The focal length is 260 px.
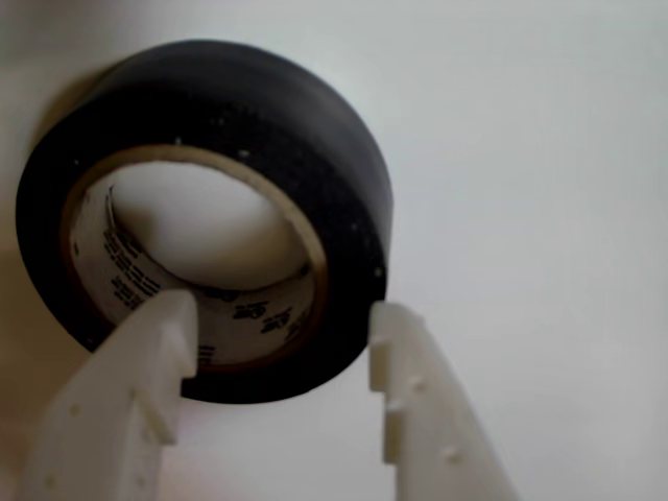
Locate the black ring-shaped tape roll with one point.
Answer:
[314,158]

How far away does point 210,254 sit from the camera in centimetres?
13.3

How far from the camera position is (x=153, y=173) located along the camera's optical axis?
0.385ft

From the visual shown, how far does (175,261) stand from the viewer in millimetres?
135

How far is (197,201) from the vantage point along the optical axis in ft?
0.403

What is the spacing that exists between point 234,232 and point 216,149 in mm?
54

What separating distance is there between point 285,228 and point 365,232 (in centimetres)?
5.0

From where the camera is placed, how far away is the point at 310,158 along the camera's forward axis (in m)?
0.081

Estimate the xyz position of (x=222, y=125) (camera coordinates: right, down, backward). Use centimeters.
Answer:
(-3.2, -3.8, -7.8)

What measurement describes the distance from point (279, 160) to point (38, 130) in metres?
0.123

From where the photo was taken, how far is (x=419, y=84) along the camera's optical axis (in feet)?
0.348

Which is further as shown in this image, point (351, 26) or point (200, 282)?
point (200, 282)

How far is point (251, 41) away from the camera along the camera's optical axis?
100mm

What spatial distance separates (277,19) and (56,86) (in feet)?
0.325

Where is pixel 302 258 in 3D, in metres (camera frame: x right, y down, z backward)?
(-0.013, 0.004, -0.133)

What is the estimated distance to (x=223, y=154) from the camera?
8.1cm
